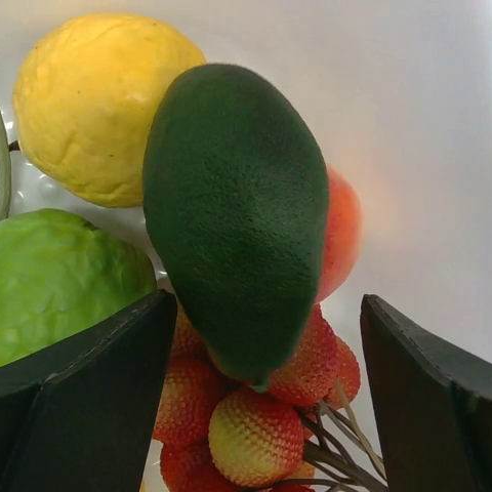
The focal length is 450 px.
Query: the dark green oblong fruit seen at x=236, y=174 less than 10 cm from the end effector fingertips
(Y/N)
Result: Y
